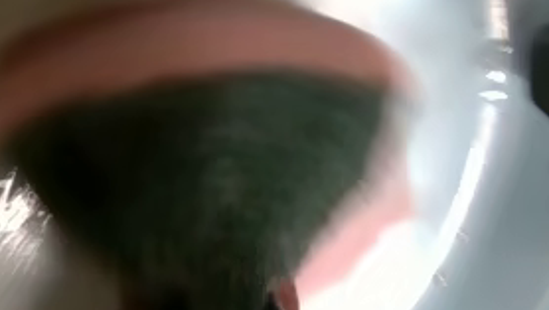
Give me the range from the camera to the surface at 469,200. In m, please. 0.136
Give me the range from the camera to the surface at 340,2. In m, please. 0.107
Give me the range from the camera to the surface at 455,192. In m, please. 0.134
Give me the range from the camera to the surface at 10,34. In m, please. 0.088
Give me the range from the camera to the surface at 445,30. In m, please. 0.115
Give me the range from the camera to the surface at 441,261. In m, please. 0.143
